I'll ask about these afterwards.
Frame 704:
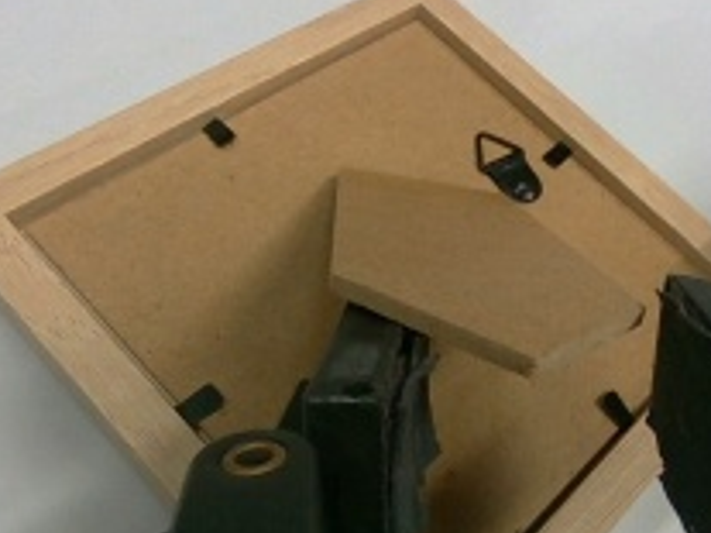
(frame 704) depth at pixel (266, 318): 0.140 meters
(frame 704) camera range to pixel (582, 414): 0.133 meters
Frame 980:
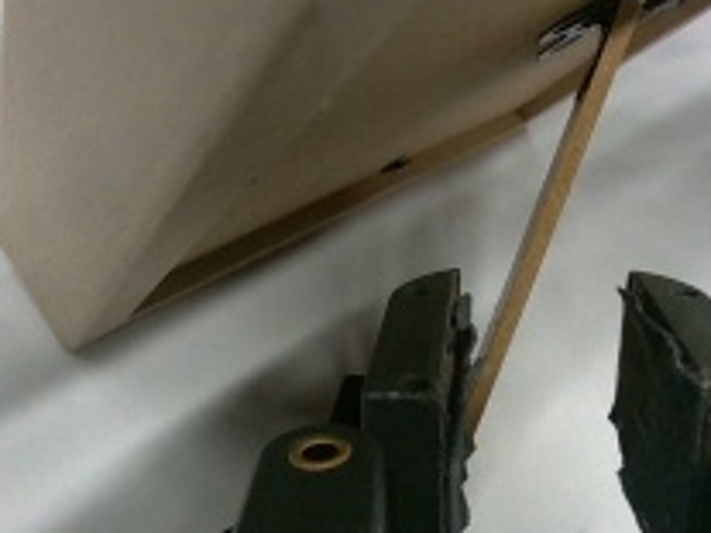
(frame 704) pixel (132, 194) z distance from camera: 0.151 meters
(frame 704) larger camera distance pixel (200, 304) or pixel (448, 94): Pixel (448, 94)
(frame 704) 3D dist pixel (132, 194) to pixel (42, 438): 0.050 meters
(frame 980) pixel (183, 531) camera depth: 0.122 meters
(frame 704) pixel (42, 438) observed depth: 0.152 meters
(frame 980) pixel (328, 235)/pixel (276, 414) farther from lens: Pixel (328, 235)
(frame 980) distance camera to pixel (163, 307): 0.141 meters
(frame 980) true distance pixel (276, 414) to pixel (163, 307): 0.028 meters
